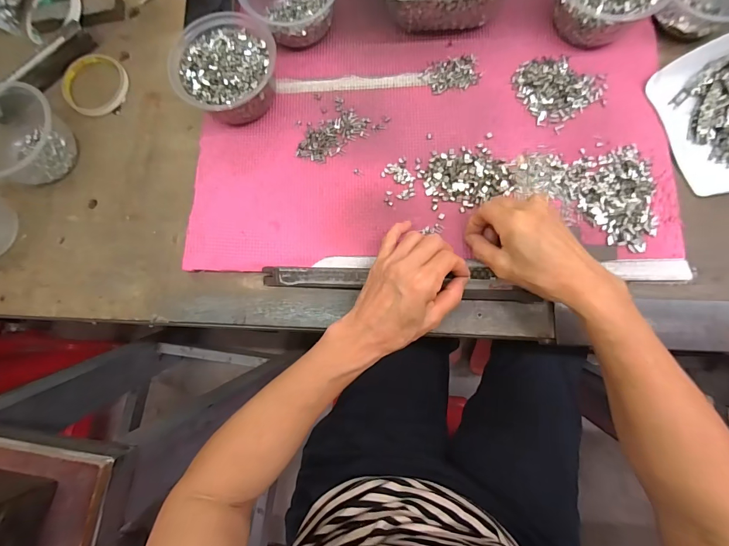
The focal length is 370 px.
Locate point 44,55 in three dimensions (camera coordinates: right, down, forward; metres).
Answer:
(-0.398, -0.271, 0.454)

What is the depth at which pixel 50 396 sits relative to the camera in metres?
0.658

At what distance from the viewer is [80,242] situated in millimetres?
434

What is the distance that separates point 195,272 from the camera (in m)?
0.414

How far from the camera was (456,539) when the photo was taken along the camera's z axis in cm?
35.9

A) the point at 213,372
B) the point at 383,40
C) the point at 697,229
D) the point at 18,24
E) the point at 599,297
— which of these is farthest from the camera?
the point at 213,372

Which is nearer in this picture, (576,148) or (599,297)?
(599,297)

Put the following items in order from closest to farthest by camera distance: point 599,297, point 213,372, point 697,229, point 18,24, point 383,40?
point 599,297 → point 697,229 → point 383,40 → point 18,24 → point 213,372

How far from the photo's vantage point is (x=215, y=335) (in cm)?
103.5

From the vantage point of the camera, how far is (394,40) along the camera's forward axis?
0.444m

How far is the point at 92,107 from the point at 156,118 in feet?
0.281

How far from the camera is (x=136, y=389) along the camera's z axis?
919 millimetres

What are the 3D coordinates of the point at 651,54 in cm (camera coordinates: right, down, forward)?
(32.0, -24.4, 40.8)

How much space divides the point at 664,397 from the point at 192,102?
0.512m

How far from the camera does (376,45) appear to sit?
1.468ft

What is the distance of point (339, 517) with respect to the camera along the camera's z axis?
41.6cm

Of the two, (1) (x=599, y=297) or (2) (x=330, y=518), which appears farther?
(2) (x=330, y=518)

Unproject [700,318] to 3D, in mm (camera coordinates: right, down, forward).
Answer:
(328, 45, 357)

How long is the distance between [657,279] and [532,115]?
0.215 meters

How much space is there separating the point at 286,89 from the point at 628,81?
38.7cm

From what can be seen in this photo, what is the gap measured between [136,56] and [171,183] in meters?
0.187

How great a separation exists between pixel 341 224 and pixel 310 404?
19.0cm

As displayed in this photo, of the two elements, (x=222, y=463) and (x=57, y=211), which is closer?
(x=222, y=463)
